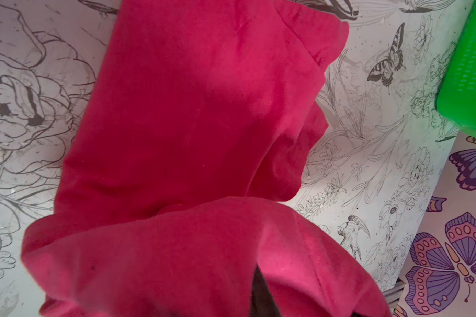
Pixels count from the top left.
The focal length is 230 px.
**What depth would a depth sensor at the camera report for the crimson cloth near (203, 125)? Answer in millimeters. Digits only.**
185

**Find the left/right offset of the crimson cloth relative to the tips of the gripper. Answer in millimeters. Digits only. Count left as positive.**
22

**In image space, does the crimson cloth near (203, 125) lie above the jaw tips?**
yes

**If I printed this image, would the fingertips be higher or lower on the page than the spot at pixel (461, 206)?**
lower

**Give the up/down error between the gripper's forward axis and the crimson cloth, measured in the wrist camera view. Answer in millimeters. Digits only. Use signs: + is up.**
14

